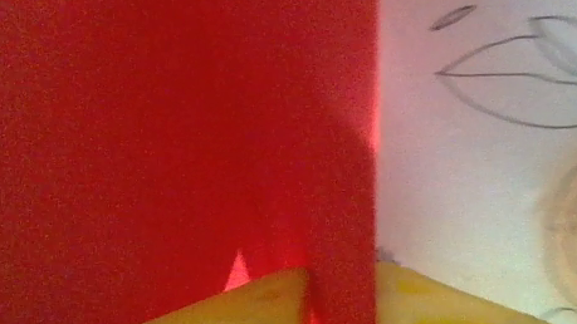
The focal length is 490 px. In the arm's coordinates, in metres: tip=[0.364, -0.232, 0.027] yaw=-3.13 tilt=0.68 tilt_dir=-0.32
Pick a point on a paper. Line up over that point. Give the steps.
Paper: at (553, 153)
Going straight down, the gripper lands at: (339, 289)
Error right in the image ≈ 0.033 m
Error up in the image ≈ 0.032 m
Image right, in the arm's axes = (cos(yaw), sin(yaw)) = (cos(-3.13), sin(-3.13)) = (-1.000, -0.012)
Image up, in the arm's axes = (-sin(yaw), cos(yaw)) = (0.012, -1.000)
Move = error right * image right + error up * image up = 0.033 * (-1.000, -0.012) + 0.032 * (0.012, -1.000) = (-0.033, -0.032) m
Goal = tip + move = (0.364, -0.232) + (-0.033, -0.032) = (0.331, -0.264) m
Distance to move = sqrt((-0.033)^2 + (-0.032)^2) = 0.046 m
Lined up already (within 0.02 m)? 0.046 >= 0.02, so no
